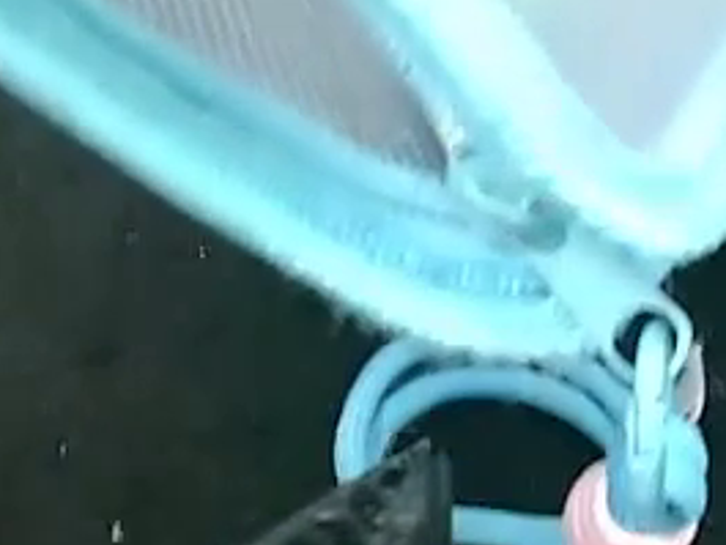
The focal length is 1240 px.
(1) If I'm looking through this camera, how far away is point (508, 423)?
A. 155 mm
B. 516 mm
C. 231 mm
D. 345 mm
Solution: C.
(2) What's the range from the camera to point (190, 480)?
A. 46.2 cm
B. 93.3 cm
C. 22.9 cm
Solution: C.
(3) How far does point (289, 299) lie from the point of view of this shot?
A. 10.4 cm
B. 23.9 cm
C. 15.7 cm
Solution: B.
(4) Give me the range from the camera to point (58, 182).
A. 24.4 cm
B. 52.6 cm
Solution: A.
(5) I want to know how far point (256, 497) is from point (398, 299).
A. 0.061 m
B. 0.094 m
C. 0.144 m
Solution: B.
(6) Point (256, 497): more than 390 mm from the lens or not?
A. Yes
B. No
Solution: B.
